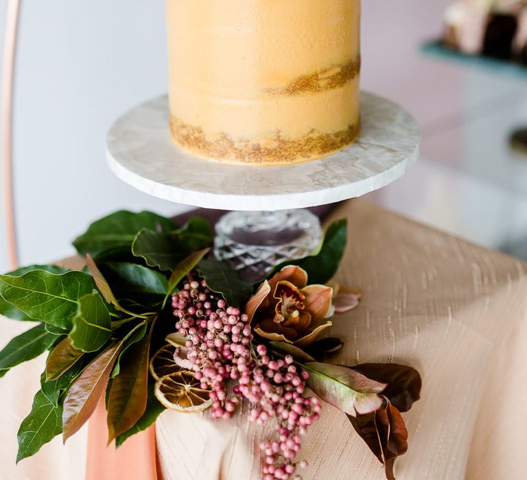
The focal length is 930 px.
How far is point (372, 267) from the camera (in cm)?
96.2
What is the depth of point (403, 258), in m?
0.981
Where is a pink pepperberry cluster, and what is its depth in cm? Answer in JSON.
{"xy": [246, 373], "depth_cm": 71.8}
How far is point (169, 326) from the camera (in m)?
0.805
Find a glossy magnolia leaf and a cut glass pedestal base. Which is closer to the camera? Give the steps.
Glossy magnolia leaf: at (129, 390), depth ≈ 71.4 cm
Cut glass pedestal base: at (265, 240), depth ≈ 91.7 cm
Compare the depths: 71.4 < 91.7
Closer to the camera: glossy magnolia leaf
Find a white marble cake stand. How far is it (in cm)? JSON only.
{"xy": [261, 183], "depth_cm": 76.1}
